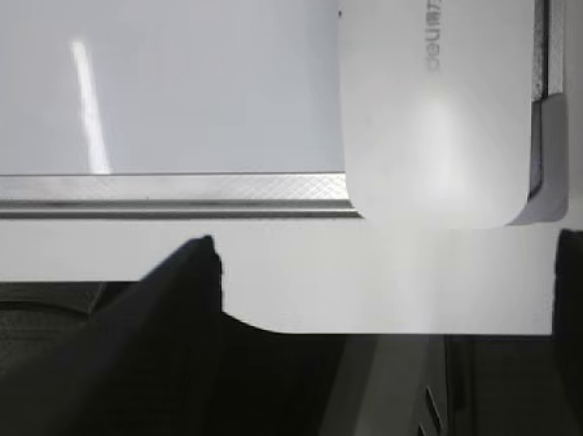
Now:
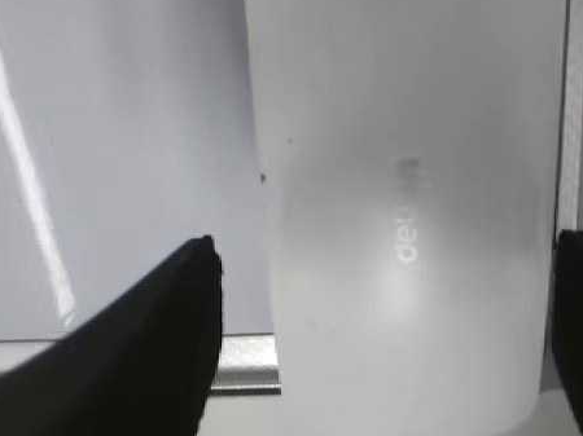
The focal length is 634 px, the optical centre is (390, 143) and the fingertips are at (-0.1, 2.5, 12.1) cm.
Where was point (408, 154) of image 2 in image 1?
out of view
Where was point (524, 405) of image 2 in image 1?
[516, 203]
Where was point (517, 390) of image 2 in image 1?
[511, 188]
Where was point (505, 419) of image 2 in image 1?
[502, 213]
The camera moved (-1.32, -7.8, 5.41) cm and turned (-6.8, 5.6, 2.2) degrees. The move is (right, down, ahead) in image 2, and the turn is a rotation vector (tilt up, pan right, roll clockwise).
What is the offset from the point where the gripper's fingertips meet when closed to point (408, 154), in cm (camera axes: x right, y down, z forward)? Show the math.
Match in image 1: out of view, so can't triangulate
Estimated depth ~ 14.6 cm
Right of the camera = (x - centre x) * depth / focal length = (408 - 390) * 14.6 / 634 = 0.4 cm
Down from the camera = (y - centre y) * depth / focal length = (154 - 143) * 14.6 / 634 = 0.3 cm
From the fingertips = (right, down, depth) - fingertips = (0.4, 0.3, 14.6) - (-0.1, 2.5, 12.1) = (0.5, -2.2, 2.5) cm
If I closed now, would that point be between the fingertips? no
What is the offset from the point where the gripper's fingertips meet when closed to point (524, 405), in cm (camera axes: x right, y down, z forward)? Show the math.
Match in image 1: (516, 203)
Lens distortion: small
Corrected for the turn = (516, 203) rotated by (6.8, -5.6, -2.2) degrees = (453, 124)
Disparity in y = 124 - 405 = -281 px
Pixels from centre = 124 - 143 = -19 px
Depth = (focal length * move down - pixels from centre * move ahead) / disparity = (634 * (-7.8) - (-19) * 5.41) / (-281) = (-4945.2 - (-102.79)) / (-281) = -4842.41 / (-281) = 17.2 cm
Right of the camera = (x - centre x) * depth / focal length = (524 - 390) * 17.2 / 634 = 3.6 cm
Down from the camera = (y - centre y) * depth / focal length = (405 - 143) * 17.2 / 634 = 7.1 cm
From the fingertips = (right, down, depth) - fingertips = (3.6, 7.1, 17.2) - (-0.1, 2.5, 12.1) = (3.7, 4.6, 5.1) cm
If I closed now, would that point be between the fingertips? no
